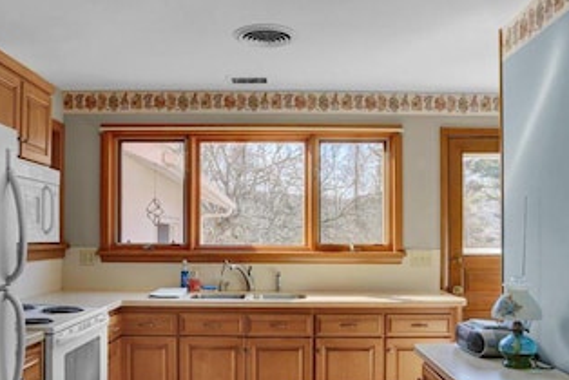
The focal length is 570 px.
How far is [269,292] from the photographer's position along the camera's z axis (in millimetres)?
4001

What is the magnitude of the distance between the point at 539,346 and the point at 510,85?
47.4 inches

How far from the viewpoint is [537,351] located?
2.24m

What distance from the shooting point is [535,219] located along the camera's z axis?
2426mm

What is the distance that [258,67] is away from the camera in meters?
3.51

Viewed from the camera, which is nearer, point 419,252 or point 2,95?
point 2,95

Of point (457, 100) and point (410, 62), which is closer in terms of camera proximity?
point (410, 62)

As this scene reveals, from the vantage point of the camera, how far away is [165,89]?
407 centimetres

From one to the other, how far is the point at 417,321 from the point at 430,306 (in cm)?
12

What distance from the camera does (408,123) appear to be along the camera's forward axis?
4.15 metres

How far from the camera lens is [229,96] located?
13.5ft

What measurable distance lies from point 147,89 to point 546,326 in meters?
3.00

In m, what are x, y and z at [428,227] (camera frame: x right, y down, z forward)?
(1.04, 0.28, 4.08)

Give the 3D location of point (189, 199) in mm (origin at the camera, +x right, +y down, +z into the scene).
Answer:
(-691, 83, 4121)

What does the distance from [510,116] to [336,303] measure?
4.97 feet

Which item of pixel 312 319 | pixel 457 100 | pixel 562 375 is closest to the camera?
pixel 562 375

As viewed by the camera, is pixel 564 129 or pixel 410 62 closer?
pixel 564 129

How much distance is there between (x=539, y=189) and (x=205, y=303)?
2035 mm

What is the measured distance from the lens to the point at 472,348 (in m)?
2.33

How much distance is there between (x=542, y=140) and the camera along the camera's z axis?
2373 mm

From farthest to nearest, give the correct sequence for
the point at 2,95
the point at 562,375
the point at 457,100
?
1. the point at 457,100
2. the point at 2,95
3. the point at 562,375

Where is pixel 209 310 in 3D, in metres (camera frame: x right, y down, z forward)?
(-0.47, 0.76, 3.49)

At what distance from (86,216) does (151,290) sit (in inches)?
28.2
